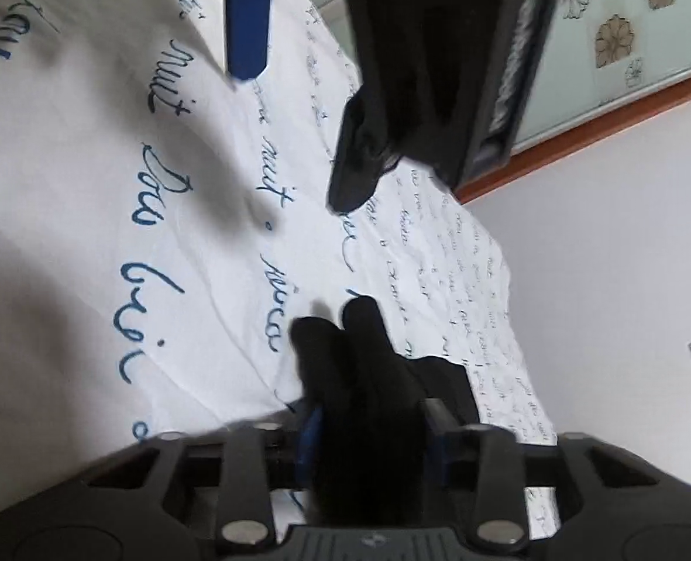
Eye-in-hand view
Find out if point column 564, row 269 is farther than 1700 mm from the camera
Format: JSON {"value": false}
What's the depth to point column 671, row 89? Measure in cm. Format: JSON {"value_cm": 111.4}
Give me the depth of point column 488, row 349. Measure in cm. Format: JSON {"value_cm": 40.2}
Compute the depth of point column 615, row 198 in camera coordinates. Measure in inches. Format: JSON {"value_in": 44.9}
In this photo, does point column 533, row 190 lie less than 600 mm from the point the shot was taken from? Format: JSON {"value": false}
